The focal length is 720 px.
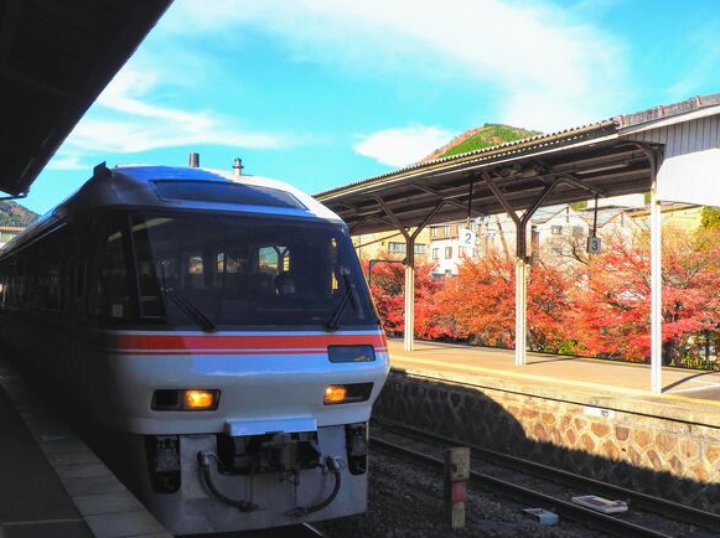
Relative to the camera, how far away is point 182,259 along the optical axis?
5305mm

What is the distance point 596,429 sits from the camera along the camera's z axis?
9.67 m

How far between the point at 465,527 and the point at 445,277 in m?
21.3

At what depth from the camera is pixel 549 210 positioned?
48.6 metres

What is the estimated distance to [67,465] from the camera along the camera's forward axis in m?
5.66

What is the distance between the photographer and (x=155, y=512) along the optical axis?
4891mm

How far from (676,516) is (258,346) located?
529 centimetres

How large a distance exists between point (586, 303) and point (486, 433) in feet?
27.4

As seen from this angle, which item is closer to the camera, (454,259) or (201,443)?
(201,443)

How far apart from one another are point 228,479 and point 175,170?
8.72ft

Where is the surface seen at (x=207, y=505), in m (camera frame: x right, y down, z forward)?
(-1.04, 1.62, 4.95)

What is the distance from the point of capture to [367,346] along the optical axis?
18.6ft

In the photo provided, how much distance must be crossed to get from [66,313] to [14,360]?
848 cm

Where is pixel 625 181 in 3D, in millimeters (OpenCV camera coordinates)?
(4901, -1615, 13148)

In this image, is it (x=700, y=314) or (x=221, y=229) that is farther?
(x=700, y=314)

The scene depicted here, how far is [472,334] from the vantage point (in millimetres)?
24546

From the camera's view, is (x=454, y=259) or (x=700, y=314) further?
(x=454, y=259)

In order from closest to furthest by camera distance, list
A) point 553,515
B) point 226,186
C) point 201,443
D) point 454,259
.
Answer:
point 201,443, point 226,186, point 553,515, point 454,259

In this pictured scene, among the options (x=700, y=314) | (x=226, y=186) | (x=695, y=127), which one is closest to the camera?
(x=226, y=186)

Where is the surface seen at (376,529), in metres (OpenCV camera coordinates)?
(0.15, 2.36, 6.51)

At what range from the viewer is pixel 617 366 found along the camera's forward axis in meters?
14.8

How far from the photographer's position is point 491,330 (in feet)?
74.1

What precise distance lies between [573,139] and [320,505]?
7.18 metres
